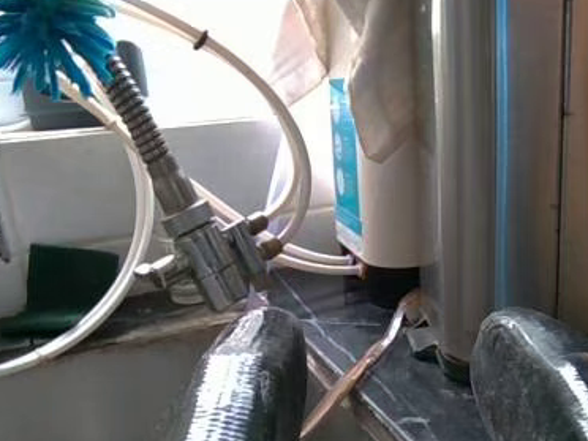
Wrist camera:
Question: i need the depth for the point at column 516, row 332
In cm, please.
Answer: About 8.5 cm.

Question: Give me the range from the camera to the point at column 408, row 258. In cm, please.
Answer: Maybe 39.5 cm.

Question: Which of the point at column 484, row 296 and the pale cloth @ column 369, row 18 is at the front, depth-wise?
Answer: The point at column 484, row 296, by the look of it.

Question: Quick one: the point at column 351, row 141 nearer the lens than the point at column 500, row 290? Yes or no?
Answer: no

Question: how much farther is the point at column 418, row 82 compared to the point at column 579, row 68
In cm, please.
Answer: Roughly 6.8 cm farther from the camera.

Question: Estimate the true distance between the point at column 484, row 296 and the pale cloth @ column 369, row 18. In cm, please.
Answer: Just about 17.1 cm.

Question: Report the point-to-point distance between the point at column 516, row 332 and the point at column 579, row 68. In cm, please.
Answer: Around 22.9 cm, point to point.

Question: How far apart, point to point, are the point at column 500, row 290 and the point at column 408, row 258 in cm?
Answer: Estimated: 10.1 cm.

